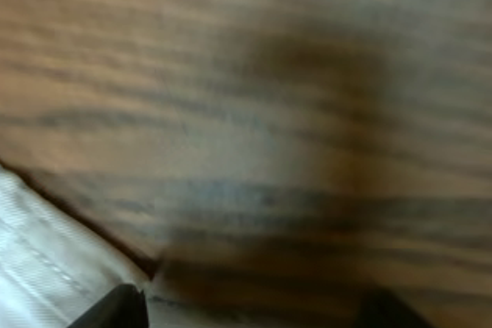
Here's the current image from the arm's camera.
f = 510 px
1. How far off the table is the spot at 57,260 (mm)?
Relative to the table, the height of the spot at 57,260 is 0 mm.
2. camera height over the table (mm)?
The camera is 102 mm above the table.
